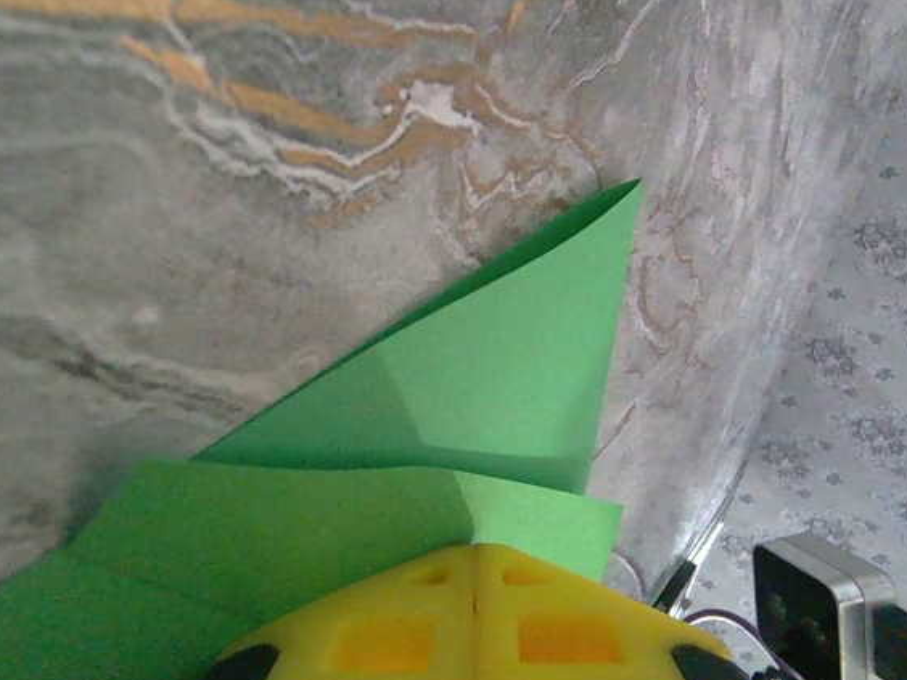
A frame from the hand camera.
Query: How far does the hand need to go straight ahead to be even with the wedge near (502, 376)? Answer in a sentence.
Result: To be level with the wedge near (502, 376), the gripper must still advance 0.3 inches.
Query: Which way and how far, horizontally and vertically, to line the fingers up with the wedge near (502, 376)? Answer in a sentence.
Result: In its own frame, the gripper should go toward the wedge near (502, 376) by 0.2 inches right and 1.2 inches up.
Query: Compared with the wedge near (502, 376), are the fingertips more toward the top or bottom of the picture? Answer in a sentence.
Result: The fingertips are closer to the bottom edge than the wedge near (502, 376).
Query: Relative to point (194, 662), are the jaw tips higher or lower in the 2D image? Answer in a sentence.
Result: The jaw tips are higher in the 2D image.
